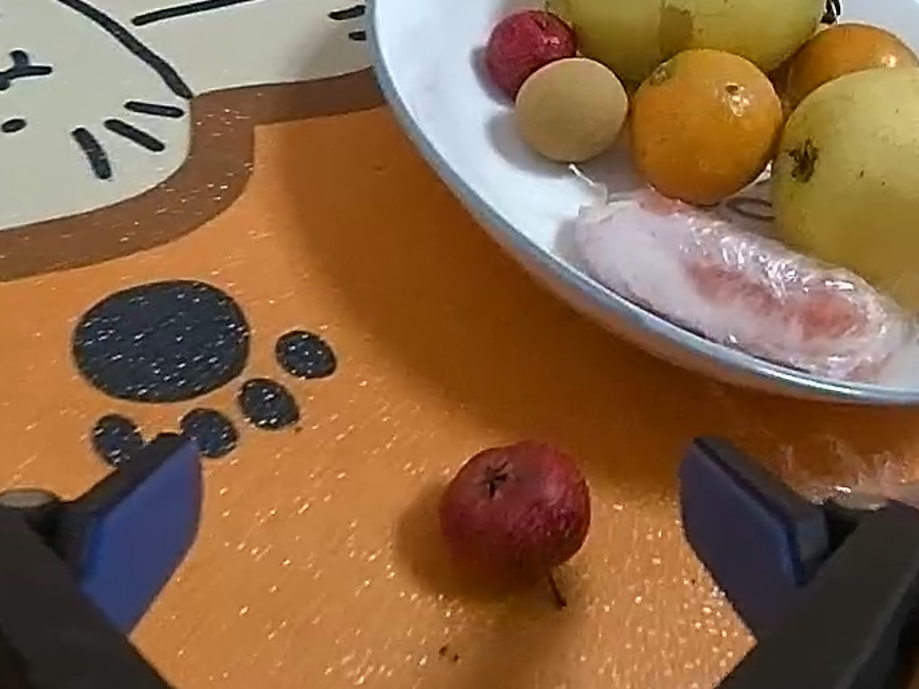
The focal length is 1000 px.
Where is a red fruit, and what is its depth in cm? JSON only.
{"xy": [513, 505], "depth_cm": 16.5}
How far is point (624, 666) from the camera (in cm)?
16.8
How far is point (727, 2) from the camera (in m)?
0.25
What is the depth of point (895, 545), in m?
0.09
